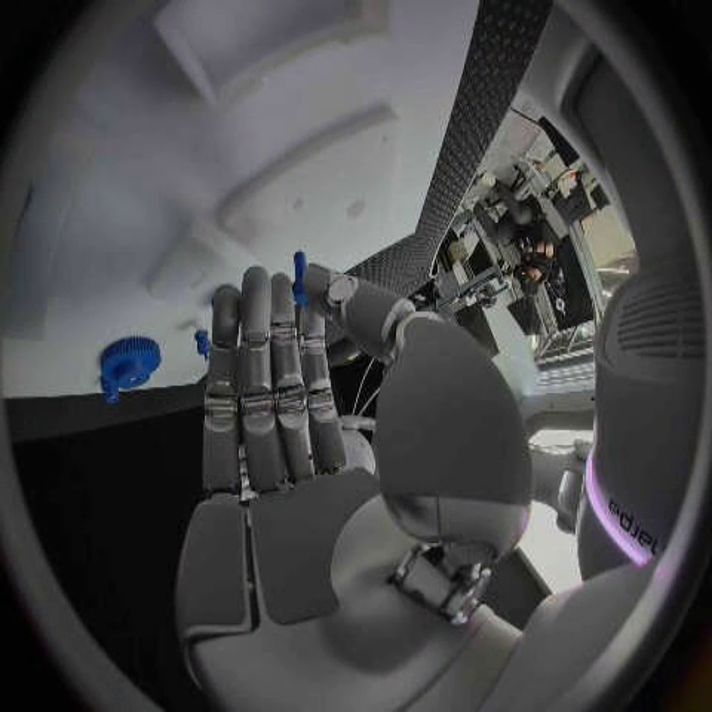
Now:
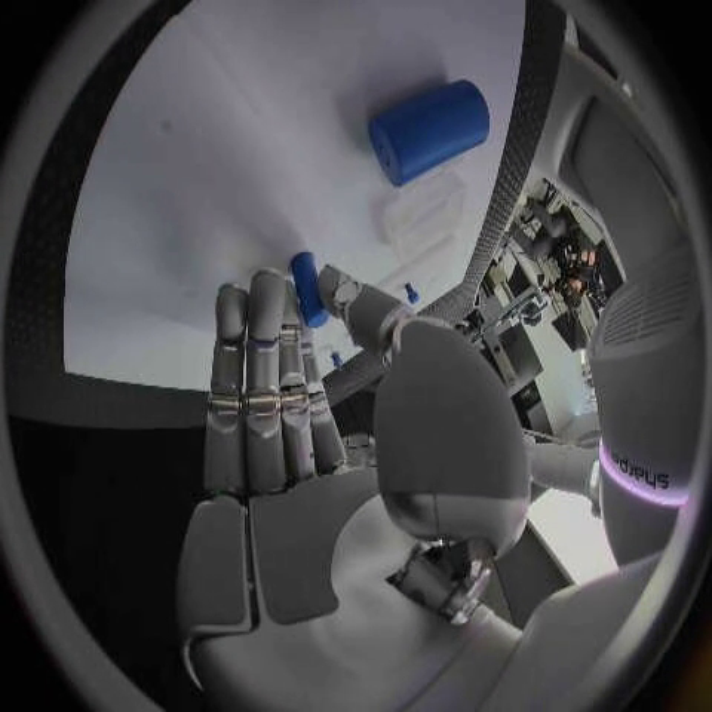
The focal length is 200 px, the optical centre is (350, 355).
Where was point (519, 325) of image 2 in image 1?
[477, 305]
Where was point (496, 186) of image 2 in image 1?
[474, 56]
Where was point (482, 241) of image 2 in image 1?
[447, 167]
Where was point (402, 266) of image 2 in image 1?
[276, 165]
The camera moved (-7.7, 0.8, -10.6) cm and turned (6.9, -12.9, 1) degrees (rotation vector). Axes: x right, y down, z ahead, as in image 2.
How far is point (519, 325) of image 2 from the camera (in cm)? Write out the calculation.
Match in image 1: (477, 305)
Lens distortion: too large to triangulate
Depth ≈ 109.6 cm
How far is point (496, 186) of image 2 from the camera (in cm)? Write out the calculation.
Match in image 1: (474, 56)
Lens distortion: too large to triangulate
Depth ≈ 15.7 cm
